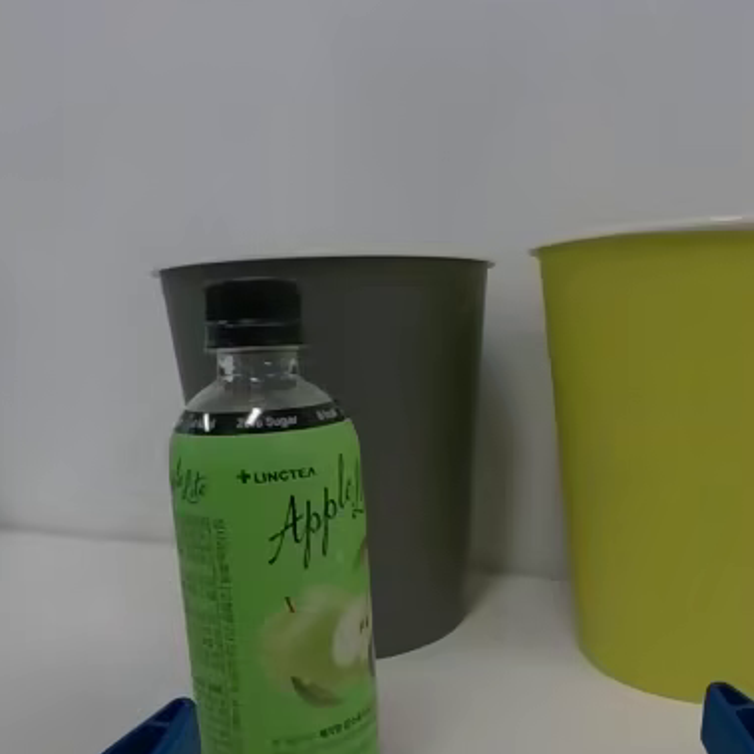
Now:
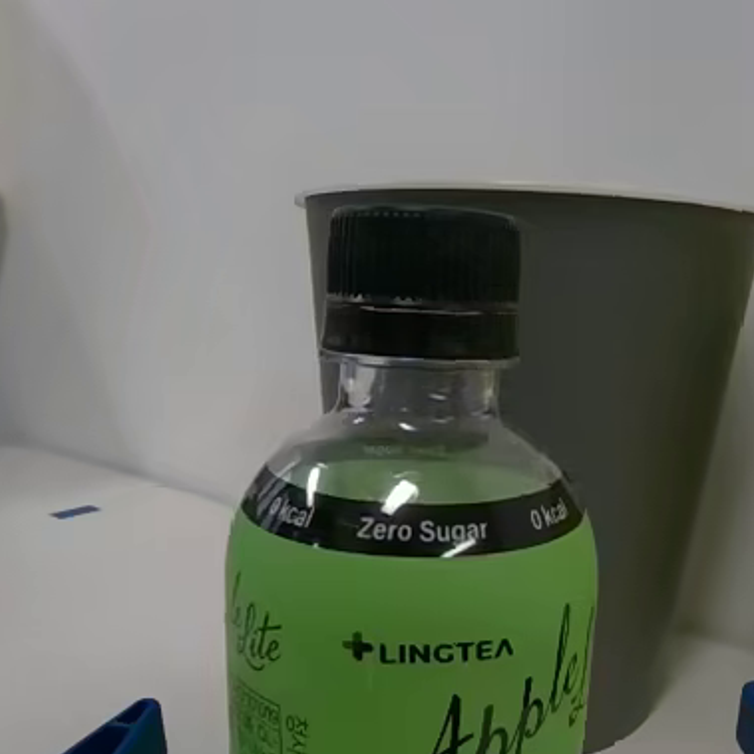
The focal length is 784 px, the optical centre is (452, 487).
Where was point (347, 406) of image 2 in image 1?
[223, 375]
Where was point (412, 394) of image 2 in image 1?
[254, 364]
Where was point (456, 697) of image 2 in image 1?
[292, 496]
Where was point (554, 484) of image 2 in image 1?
[327, 402]
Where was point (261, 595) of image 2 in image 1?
[193, 464]
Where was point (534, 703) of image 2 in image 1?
[330, 501]
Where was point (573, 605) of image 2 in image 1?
[344, 455]
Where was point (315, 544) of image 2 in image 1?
[216, 434]
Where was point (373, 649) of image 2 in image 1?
[250, 476]
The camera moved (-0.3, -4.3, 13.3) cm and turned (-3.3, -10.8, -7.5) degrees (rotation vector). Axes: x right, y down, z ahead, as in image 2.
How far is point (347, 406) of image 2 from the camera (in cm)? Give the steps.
Match in image 1: (223, 375)
Lens distortion: small
Without the rotation = (223, 375) rotated by (3.3, 10.8, 7.5) degrees = (394, 314)
Parallax in y = 314 - 406 = -92 px
Pixels from centre = 314 - 487 = -173 px
Depth = (focal length * move down - pixels from centre * move ahead) / parallax = (784 * (-4.3) - (-173) * 13.3) / (-92) = (-3371.2 - (-2300.9)) / (-92) = -1070.3 / (-92) = 11.6 cm
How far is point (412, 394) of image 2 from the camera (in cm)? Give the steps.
Match in image 1: (254, 364)
Lens distortion: small
Without the rotation = (254, 364) rotated by (3.3, 10.8, 7.5) degrees = (424, 306)
Parallax in y = 306 - 394 = -88 px
Pixels from centre = 306 - 487 = -181 px
Depth = (focal length * move down - pixels from centre * move ahead) / parallax = (784 * (-4.3) - (-181) * 13.3) / (-88) = (-3371.2 - (-2407.3)) / (-88) = -963.9 / (-88) = 11.0 cm
